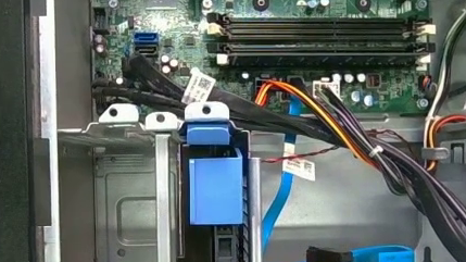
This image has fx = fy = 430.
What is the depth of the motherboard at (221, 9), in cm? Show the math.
True span ~ 24.4 cm
Endpoints: (92, 9), (428, 9)
Span in the image = 428 - 92 = 336 px
Distance from the camera = focal length * true span / span in the image = 430 * 24.4 / 336 = 31.2 cm
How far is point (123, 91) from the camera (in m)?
0.275
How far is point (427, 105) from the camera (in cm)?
31.7
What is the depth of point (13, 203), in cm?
15.1
